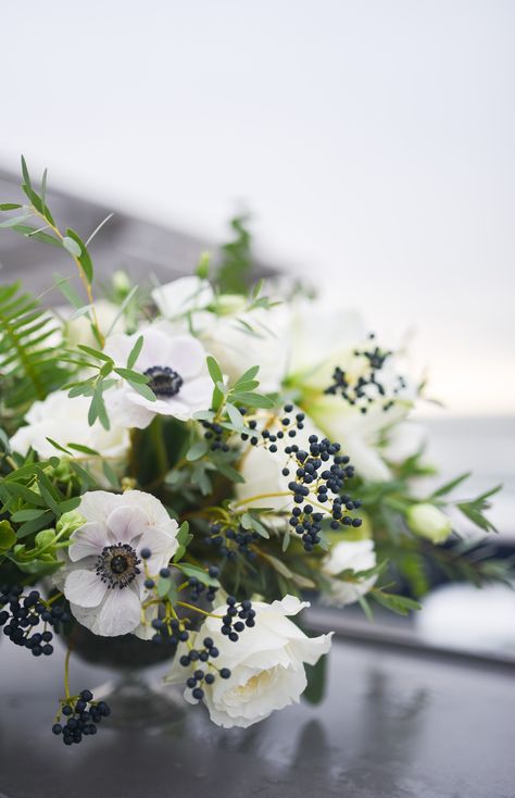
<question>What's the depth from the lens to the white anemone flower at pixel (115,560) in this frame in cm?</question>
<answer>54.4 centimetres</answer>
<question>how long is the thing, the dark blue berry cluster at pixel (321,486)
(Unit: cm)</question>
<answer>6.4 centimetres</answer>
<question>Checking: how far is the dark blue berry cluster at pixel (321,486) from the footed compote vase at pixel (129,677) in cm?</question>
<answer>26.8 centimetres</answer>
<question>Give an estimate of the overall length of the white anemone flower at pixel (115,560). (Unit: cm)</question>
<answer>8.2 centimetres</answer>
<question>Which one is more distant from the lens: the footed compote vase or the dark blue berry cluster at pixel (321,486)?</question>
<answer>the footed compote vase</answer>
